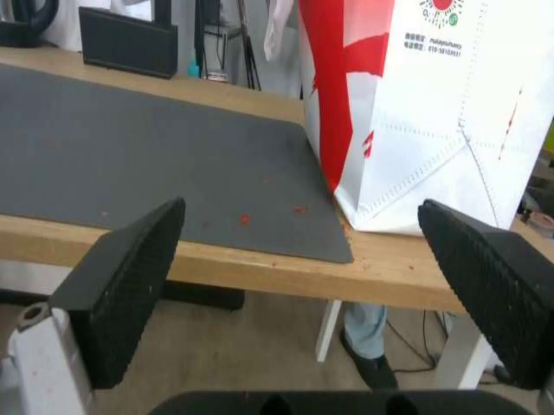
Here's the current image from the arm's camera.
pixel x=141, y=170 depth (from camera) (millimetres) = 328
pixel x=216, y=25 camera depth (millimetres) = 1784
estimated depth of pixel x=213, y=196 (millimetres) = 315
